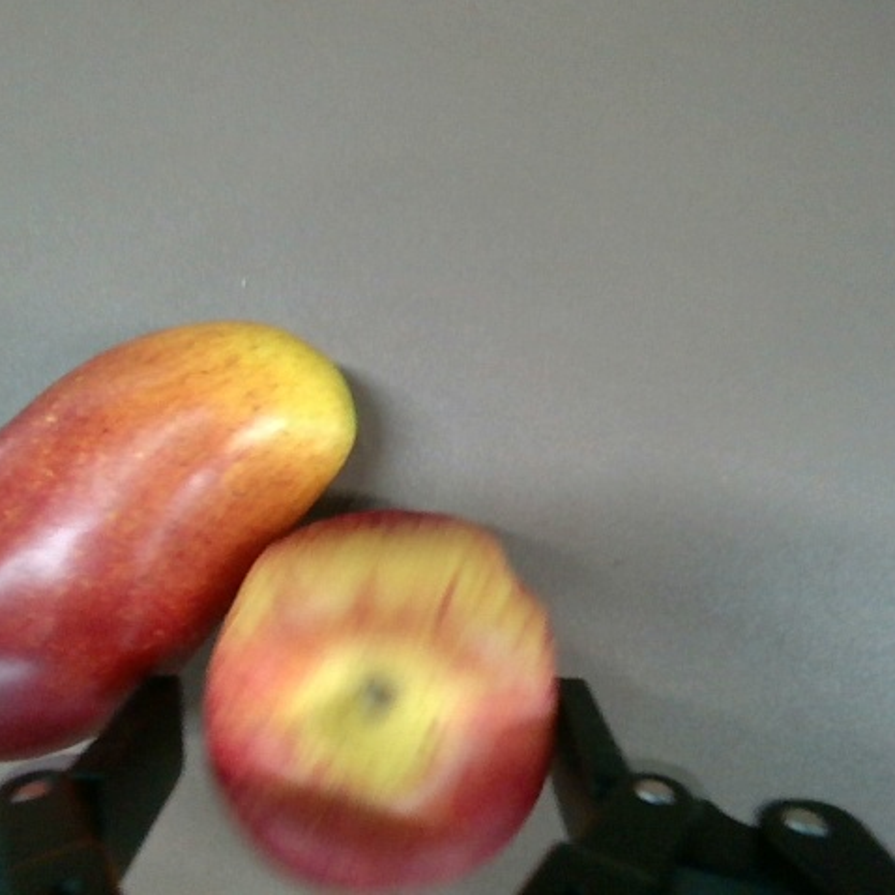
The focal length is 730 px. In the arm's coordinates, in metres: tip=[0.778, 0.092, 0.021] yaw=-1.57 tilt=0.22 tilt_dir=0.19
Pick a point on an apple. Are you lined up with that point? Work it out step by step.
Apple: at (381, 684)
Going straight down, the gripper lands at: (364, 727)
Gap right in the picture ≈ 0.008 m
Gap up in the picture ≈ 0.019 m
Picture right, in the arm's axes = (cos(yaw), sin(yaw)) = (cos(-1.57), sin(-1.57)) = (0.001, -1.000)
Picture up, in the arm's axes = (-sin(yaw), cos(yaw)) = (1.000, 0.001)
Move = gap right · picture right + gap up · picture up = 0.008 · (0.001, -1.000) + 0.019 · (1.000, 0.001) = (0.019, -0.008) m
New position = tip + move = (0.778, 0.092) + (0.019, -0.008) = (0.797, 0.084) m
Distance to move = √(0.019² + (-0.008)²) = 0.021 m
Lined up (within 0.02 m)? 0.021 ≥ 0.02, so no
